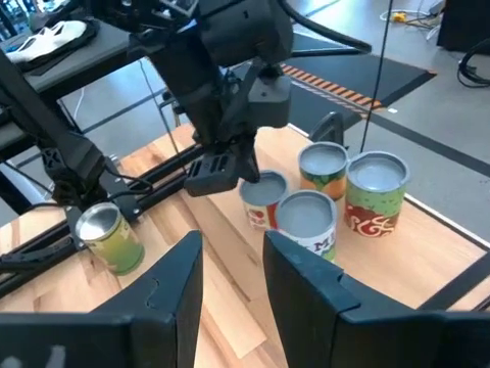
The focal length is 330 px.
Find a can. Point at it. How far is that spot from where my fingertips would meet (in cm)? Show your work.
Where the fingertips would meet: at (236, 243), depth ~ 10.9 cm
Can: at (377, 170), depth ~ 37.7 cm
Ahead = object depth - fingertip depth = 37.7 - 10.9 = 26.8 cm
Right of the fingertips ~ 18.6 cm
Down from the fingertips ~ -3.7 cm
Distance = sqrt(ahead**2 + right**2 + down**2) = sqrt(26.8**2 + 18.6**2 + (-3.7)**2) = 32.8 cm
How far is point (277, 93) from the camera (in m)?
0.323
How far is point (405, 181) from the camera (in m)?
0.348
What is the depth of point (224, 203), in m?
0.509
